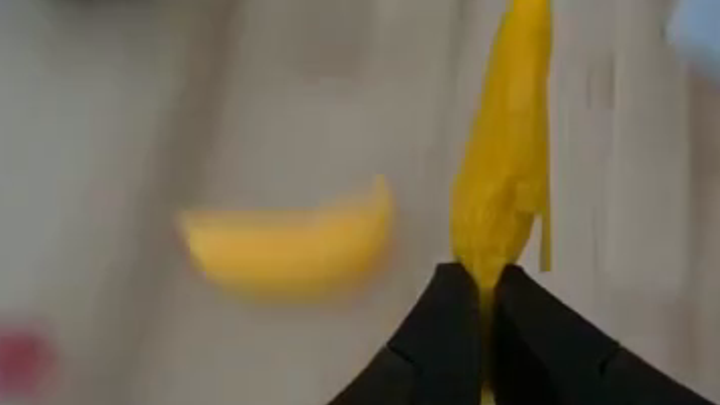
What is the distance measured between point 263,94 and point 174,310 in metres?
0.120

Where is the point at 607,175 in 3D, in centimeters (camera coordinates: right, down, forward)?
(13.0, -1.4, 33.1)

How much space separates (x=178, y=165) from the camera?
0.342 metres

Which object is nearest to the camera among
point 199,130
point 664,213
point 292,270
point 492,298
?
point 492,298

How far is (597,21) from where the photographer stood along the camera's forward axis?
364 millimetres

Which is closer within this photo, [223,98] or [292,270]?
[292,270]

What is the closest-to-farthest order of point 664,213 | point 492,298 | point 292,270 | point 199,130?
point 492,298, point 292,270, point 664,213, point 199,130

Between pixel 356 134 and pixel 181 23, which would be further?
pixel 181 23

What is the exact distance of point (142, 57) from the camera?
1.200 feet

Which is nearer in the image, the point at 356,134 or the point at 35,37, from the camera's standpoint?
the point at 356,134

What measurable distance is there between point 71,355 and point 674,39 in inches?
13.64

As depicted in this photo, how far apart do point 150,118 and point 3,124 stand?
75mm

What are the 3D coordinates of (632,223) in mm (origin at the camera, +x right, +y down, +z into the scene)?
(139, 11, 322)

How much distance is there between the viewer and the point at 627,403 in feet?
0.197

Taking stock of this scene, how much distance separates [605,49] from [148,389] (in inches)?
11.54

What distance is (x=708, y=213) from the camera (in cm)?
32.2

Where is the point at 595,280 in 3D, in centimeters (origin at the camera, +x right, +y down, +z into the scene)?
(11.6, 3.8, 31.2)

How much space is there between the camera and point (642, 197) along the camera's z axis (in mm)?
326

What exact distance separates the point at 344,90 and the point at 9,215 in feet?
0.580

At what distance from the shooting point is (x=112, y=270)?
12.73 inches

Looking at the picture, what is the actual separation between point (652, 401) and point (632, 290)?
272 millimetres

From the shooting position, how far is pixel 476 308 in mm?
87

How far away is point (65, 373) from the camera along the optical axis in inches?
12.07
